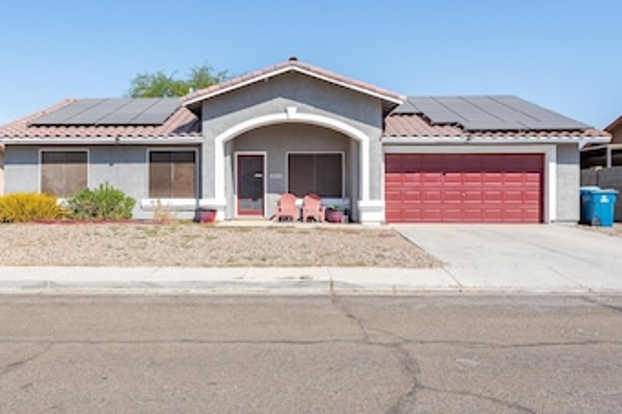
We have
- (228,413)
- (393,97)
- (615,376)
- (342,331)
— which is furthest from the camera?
(393,97)

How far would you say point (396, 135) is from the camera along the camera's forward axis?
21048 millimetres

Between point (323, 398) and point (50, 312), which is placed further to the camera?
point (50, 312)

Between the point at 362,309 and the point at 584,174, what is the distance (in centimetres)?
1961

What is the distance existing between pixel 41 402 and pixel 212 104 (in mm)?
16412

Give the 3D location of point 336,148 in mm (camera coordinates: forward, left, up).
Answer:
(22353, -843, 1996)

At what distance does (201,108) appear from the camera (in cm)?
2096

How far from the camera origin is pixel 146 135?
21.1 meters

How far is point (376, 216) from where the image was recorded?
67.2 feet

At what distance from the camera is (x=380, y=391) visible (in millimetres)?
5420

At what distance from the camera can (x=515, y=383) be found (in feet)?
18.6

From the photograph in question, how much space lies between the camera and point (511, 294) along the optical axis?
10.6 meters

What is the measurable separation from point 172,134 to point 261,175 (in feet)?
10.9

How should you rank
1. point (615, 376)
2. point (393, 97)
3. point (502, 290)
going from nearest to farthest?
point (615, 376) → point (502, 290) → point (393, 97)

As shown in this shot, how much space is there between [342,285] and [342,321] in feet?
8.15

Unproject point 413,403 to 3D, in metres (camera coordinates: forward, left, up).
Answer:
(5.12, -0.78, -1.51)

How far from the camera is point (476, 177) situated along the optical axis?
851 inches

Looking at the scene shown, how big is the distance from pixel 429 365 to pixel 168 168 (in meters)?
16.7

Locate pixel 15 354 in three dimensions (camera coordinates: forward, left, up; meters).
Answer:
(6.39, 2.95, -1.47)

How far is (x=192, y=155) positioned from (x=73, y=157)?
4.07 metres

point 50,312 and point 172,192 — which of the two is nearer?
point 50,312

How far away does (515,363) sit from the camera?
6.32m
